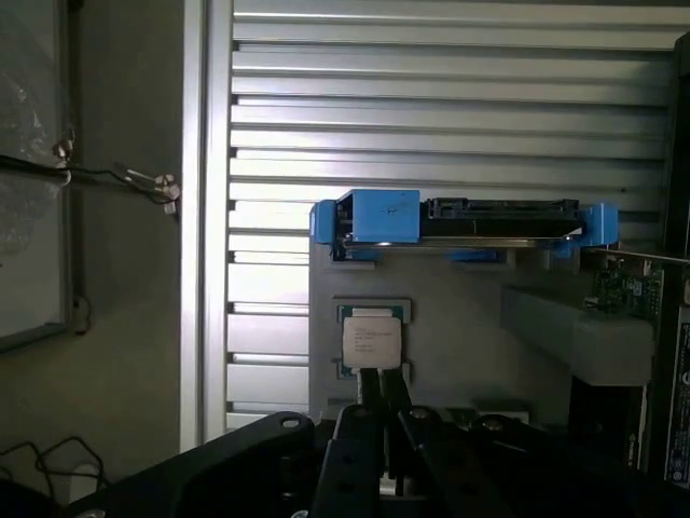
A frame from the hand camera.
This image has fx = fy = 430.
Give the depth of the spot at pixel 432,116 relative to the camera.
The z-distance from the camera to the spot at pixel 432,116 is 0.318 m.
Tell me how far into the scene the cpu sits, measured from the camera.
From the viewpoint of this photo, the cpu is 0.306 m away.
